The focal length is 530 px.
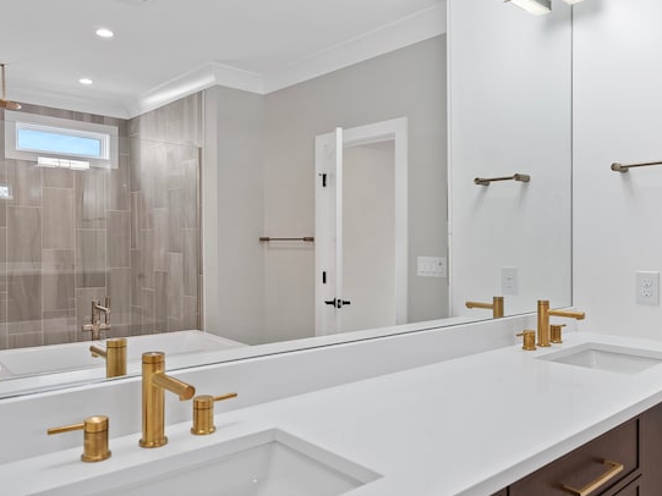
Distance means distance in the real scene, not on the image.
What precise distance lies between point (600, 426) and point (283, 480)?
68 centimetres

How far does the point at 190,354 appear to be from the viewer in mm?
1172

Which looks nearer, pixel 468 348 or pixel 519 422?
pixel 519 422

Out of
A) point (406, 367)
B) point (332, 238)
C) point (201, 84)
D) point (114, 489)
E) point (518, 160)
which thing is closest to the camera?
point (114, 489)

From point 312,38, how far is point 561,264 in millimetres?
1461

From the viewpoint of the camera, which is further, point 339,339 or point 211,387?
point 339,339

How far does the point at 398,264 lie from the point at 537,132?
1027 millimetres

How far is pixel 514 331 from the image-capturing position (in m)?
2.03

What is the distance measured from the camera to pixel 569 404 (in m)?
1.27

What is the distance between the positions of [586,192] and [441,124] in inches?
31.3

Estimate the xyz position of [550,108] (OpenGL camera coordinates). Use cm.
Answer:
(89, 57, -219)

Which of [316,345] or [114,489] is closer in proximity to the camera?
[114,489]

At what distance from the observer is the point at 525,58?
217cm

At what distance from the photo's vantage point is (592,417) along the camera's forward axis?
1.18 meters

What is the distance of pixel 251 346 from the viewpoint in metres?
1.26

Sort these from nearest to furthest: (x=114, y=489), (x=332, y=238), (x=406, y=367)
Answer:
(x=114, y=489) → (x=332, y=238) → (x=406, y=367)

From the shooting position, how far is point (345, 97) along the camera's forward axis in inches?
56.6

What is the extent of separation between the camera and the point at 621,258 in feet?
6.71

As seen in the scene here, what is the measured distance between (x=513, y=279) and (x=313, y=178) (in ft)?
3.73

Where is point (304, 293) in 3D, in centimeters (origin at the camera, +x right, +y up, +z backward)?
(-7, -11, -132)

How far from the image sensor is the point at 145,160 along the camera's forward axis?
1045 mm

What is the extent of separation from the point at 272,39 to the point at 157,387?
789mm

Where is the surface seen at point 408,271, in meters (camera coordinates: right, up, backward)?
(0.23, -0.07, -1.60)
